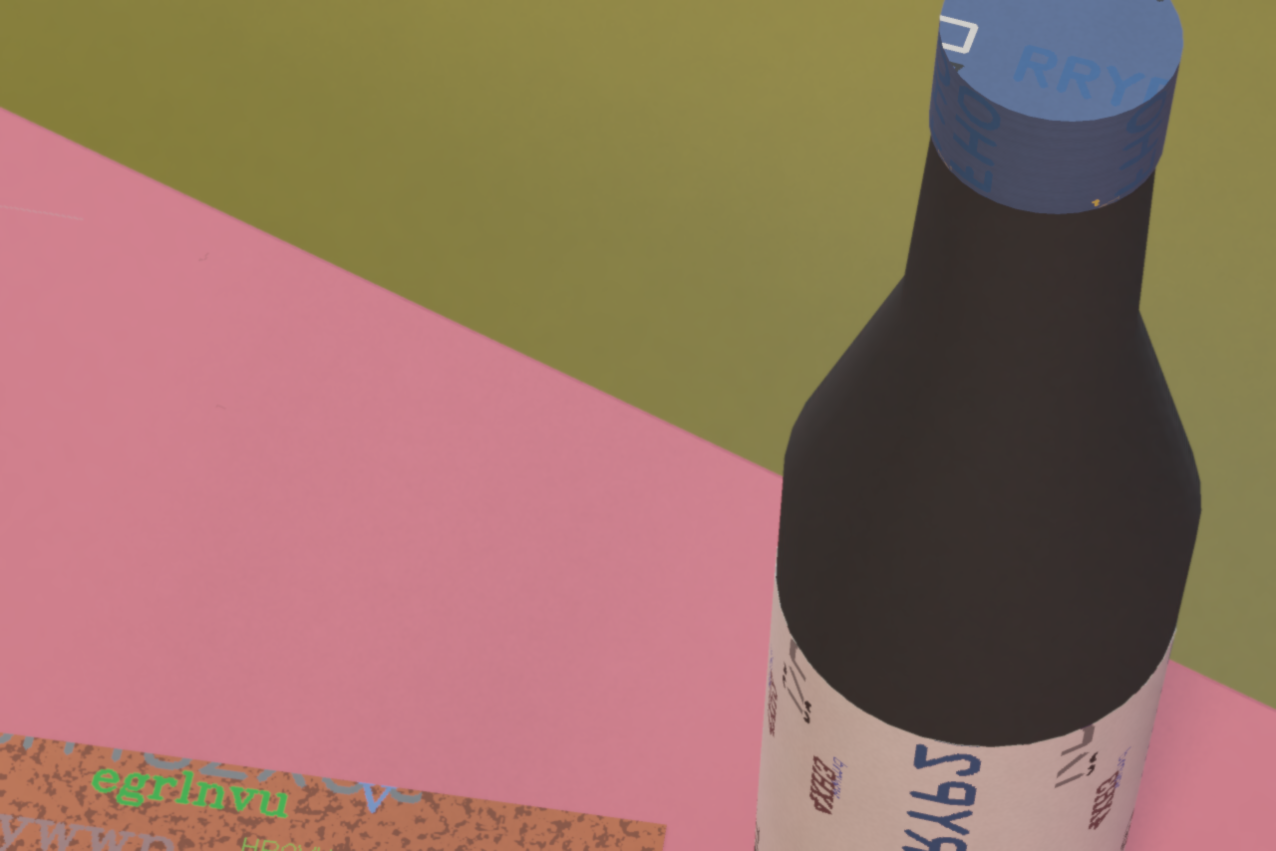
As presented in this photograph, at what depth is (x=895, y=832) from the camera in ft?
1.785

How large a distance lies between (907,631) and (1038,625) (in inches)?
0.71

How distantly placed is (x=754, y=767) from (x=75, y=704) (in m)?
0.124

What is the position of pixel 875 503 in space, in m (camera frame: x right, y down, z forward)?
(0.033, 0.011, 0.499)

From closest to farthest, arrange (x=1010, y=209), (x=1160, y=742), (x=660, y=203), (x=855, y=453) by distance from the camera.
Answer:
(x=1010, y=209)
(x=855, y=453)
(x=1160, y=742)
(x=660, y=203)

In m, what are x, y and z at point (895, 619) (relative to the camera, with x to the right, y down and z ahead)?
(0.036, 0.027, 0.504)

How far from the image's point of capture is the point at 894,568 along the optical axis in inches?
19.71

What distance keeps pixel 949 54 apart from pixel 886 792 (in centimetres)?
13.6

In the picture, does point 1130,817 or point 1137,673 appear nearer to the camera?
point 1137,673

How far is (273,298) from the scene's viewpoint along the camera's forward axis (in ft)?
2.360

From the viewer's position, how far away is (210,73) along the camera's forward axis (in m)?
1.614

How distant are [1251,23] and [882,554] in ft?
3.885

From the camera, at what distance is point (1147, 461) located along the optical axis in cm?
49.7

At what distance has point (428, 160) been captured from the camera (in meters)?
1.585

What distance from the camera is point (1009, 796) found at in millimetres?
532

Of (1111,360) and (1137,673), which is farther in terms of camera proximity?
(1137,673)

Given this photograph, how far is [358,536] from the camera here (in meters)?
0.684

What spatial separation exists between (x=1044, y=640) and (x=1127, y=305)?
0.053 metres

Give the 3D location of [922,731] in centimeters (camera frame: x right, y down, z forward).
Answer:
(4.1, 4.4, 52.1)

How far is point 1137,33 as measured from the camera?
17.63 inches

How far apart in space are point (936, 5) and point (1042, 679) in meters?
1.163

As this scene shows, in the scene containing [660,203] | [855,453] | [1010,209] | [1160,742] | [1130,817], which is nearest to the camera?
[1010,209]

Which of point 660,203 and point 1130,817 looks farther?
point 660,203
